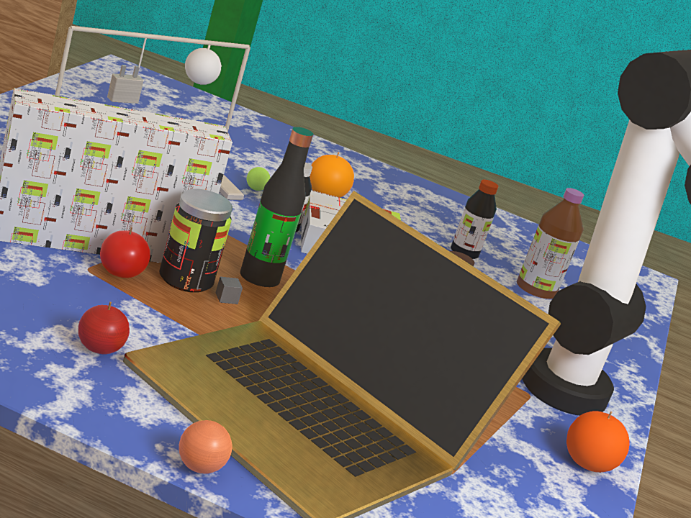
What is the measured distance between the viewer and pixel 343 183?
2.10 metres

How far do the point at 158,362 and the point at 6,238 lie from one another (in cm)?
33.0

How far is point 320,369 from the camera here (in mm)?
1582

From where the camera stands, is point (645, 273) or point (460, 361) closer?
point (460, 361)

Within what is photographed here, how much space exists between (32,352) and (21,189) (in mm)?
282

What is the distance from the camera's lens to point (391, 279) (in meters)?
1.59

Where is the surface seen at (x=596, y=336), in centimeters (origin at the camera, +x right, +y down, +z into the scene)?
(33.3, 10.3, 164.5)

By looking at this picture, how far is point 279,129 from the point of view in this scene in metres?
2.38

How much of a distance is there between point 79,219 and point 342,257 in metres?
0.36

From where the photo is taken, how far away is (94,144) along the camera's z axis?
163.2 cm

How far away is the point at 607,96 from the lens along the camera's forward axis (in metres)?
4.45

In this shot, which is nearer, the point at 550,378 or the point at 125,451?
the point at 125,451

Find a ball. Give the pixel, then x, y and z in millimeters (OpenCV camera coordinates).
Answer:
[258, 178], at (-145, -133, 2054)

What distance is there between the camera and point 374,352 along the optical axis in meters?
1.56

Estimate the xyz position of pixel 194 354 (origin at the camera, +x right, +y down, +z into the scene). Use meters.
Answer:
(-0.186, 0.117, 1.525)

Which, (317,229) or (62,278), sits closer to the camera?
(62,278)

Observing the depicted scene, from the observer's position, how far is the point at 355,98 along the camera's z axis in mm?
4648

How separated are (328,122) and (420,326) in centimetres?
312.1
